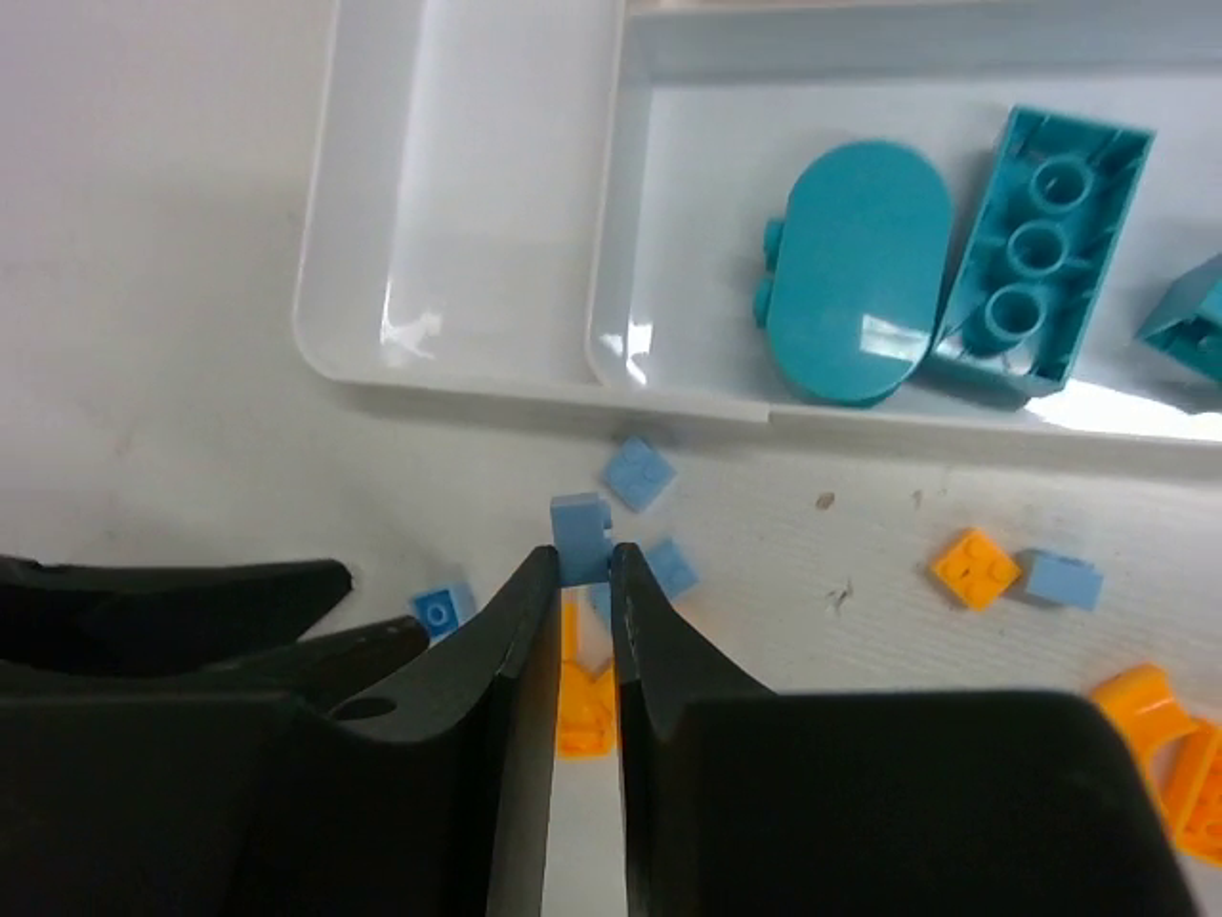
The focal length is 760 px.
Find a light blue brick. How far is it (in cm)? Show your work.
Location: (1062, 579)
Opposite edges: (1056, 602), (1069, 556)
Size in the image = √((1069 - 1056)² + (602 - 556)²) = 48 px
True size ≈ 1.2 cm
Depth = focal length · true size / size in the image = 760 · 1.2 / 48 = 19.0 cm
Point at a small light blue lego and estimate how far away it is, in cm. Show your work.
Location: (581, 526)
Opposite edges: (578, 496), (588, 583)
Size in the image = √((588 - 578)² + (583 - 496)²) = 88 px
True size ≈ 1.7 cm
Depth = focal length · true size / size in the image = 760 · 1.7 / 88 = 14.7 cm
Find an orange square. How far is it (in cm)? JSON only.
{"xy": [976, 568], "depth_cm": 19.3}
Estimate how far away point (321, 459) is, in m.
0.254
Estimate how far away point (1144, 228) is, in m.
0.192
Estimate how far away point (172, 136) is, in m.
0.275
